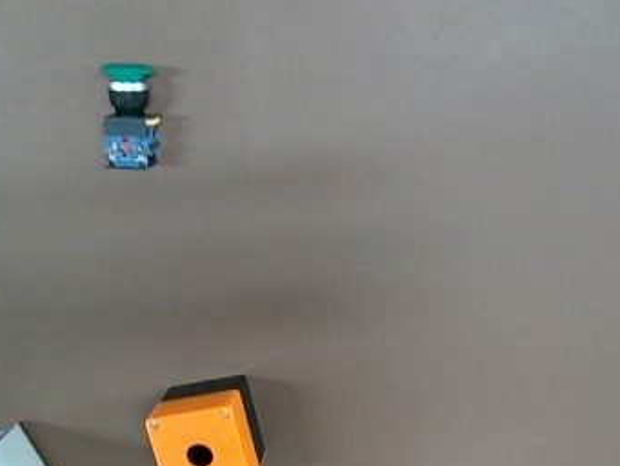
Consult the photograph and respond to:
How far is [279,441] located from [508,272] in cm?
25.5

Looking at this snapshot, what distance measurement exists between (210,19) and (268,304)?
0.770 ft

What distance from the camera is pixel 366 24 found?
21.62 inches

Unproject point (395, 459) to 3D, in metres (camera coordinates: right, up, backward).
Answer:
(0.077, -0.206, -0.627)

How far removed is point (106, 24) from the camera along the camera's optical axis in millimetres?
571

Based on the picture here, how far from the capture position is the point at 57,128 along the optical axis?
0.593 m

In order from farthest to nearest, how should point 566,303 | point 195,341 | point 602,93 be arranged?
point 195,341, point 566,303, point 602,93

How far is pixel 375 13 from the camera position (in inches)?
21.52

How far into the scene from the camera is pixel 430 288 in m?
0.589

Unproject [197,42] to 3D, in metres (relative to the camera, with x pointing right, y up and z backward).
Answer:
(-0.086, 0.148, -0.567)

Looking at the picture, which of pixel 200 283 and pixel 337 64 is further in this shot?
pixel 200 283

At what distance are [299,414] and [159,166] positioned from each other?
0.245 metres

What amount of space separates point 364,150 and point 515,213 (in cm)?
13.5

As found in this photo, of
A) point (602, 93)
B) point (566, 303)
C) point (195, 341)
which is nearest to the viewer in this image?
point (602, 93)

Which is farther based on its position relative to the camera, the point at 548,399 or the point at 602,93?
the point at 548,399

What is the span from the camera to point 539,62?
54.1 centimetres

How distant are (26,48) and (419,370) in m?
0.412

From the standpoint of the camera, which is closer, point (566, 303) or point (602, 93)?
point (602, 93)

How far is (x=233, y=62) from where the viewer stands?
56.6cm

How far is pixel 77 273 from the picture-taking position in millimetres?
619

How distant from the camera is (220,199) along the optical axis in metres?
0.592

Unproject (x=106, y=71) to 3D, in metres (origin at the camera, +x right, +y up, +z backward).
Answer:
(-0.150, 0.119, -0.547)

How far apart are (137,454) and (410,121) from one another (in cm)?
38.4
